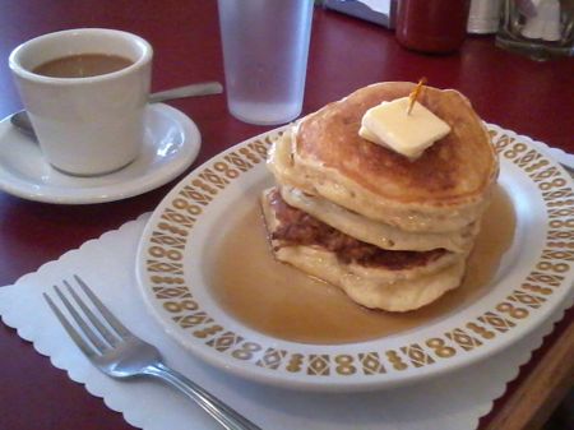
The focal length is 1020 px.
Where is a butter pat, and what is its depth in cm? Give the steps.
Pixel: (402, 126)
Edge pixels: (361, 121), (448, 133)
Span in pixels = sqrt((448 - 361)^2 + (133 - 121)^2) = 88 px
Real span: about 4.8 cm
Depth = focal length * real span / span in pixels = 1020 * 4.8 / 88 = 55.6 cm
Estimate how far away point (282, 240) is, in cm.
58.6
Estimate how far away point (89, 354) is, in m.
0.511
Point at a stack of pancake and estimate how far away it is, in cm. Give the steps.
Pixel: (379, 199)
Edge pixels: (264, 215), (491, 186)
Span in pixels = sqrt((491 - 264)^2 + (215 - 186)^2) = 229 px
Real span: about 12.6 cm
Depth = focal length * real span / span in pixels = 1020 * 12.6 / 229 = 56.1 cm
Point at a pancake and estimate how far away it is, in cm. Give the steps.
Pixel: (387, 171)
Edge pixels: (274, 148), (496, 174)
Span in pixels = sqrt((496 - 274)^2 + (174 - 148)^2) = 224 px
Real span: about 12.1 cm
Depth = focal length * real span / span in pixels = 1020 * 12.1 / 224 = 55.1 cm
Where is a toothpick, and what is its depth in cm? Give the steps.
Pixel: (415, 95)
Edge pixels: (407, 114), (424, 77)
Span in pixels = sqrt((424 - 407)^2 + (114 - 77)^2) = 41 px
Real span: about 2.2 cm
Depth = focal length * real span / span in pixels = 1020 * 2.2 / 41 = 54.7 cm
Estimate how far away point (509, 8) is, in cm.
83.8
